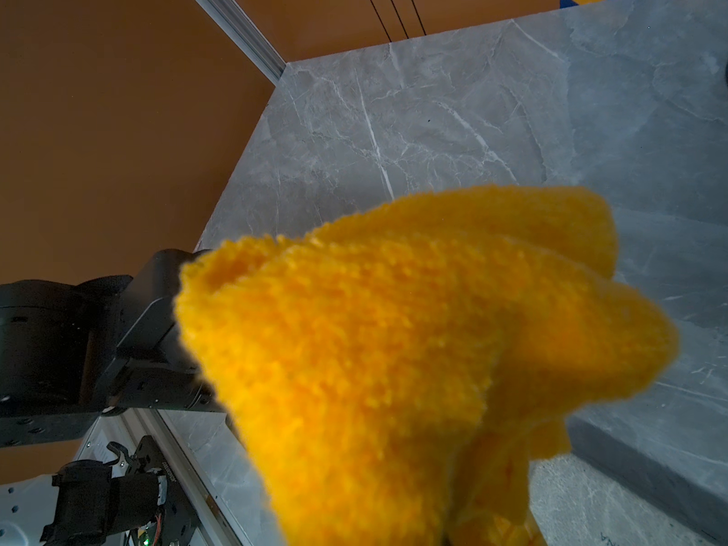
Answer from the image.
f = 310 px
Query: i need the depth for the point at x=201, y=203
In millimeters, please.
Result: 720
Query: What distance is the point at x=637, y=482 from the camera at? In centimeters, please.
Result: 21.1
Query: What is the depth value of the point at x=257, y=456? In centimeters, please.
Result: 5.0
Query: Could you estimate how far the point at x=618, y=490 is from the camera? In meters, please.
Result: 0.193
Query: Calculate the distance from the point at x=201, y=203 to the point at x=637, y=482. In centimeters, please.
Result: 81.4
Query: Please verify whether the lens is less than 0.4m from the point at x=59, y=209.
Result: no
